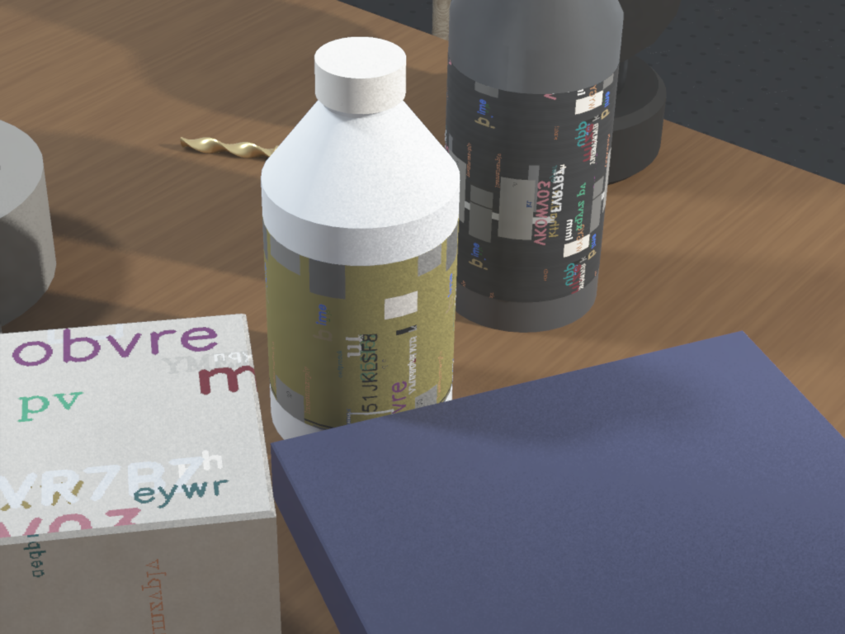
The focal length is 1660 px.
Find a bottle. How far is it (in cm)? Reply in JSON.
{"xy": [359, 249], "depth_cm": 54.8}
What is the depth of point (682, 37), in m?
2.951
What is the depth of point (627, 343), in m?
0.668
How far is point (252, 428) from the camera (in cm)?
27.3
